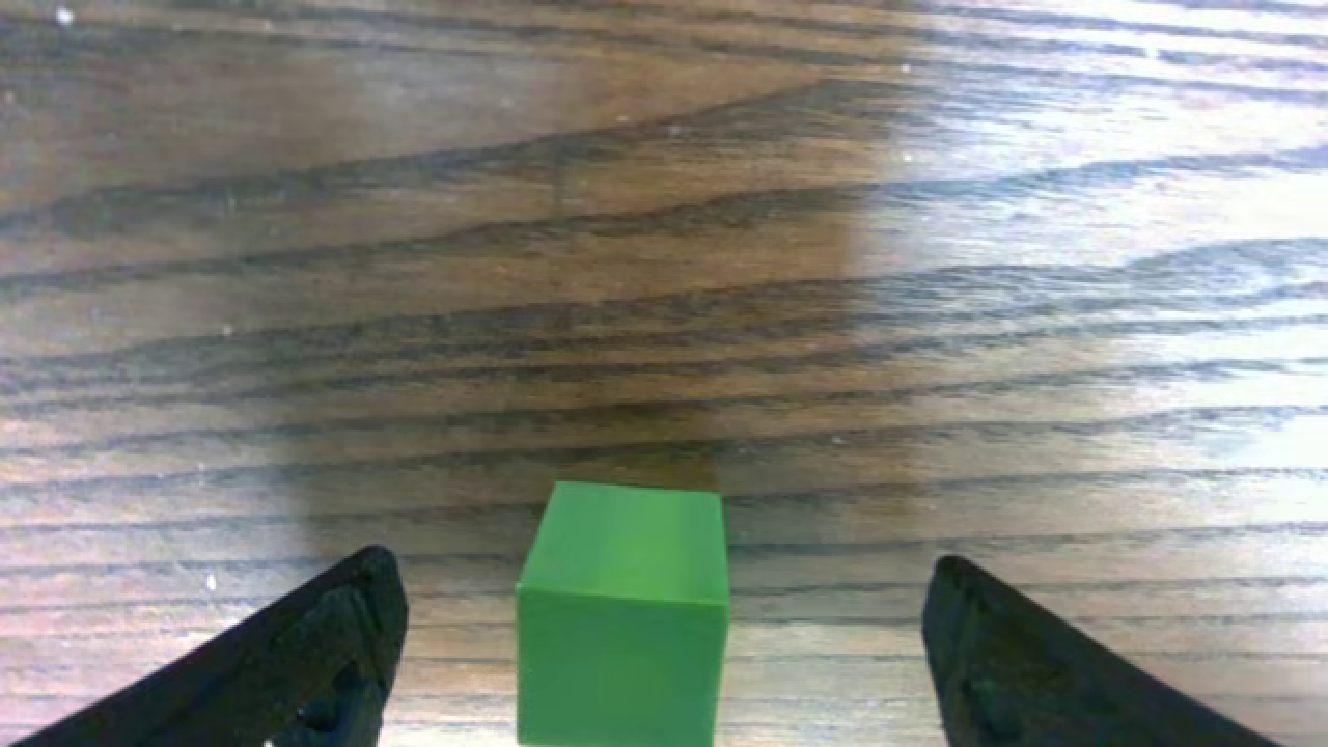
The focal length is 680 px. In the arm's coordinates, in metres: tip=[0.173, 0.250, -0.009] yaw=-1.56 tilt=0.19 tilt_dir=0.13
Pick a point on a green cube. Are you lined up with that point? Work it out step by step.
Green cube: pixel (625, 615)
Spot straight below the gripper: (662, 588)
Error right in the picture ≈ -0.004 m
Error up in the picture ≈ 0.008 m, ignoring height (the point only appears below the landing spot because of the viewpoint)
Picture right, in the arm's axes = (cos(yaw), sin(yaw)) = (cos(-1.56), sin(-1.56)) = (0.011, -1.000)
Picture up, in the arm's axes = (-sin(yaw), cos(yaw)) = (1.000, 0.011)
Move = error right × picture right + error up × picture up = -0.004 × (0.011, -1.000) + 0.008 × (1.000, 0.011) = (0.008, 0.004) m
New position = tip + move = (0.173, 0.250) + (0.008, 0.004) = (0.181, 0.254) m
Distance to move = √(0.008² + 0.004²) = 0.009 m
Lined up (within 0.02 m)? 0.009 < 0.02, so yes
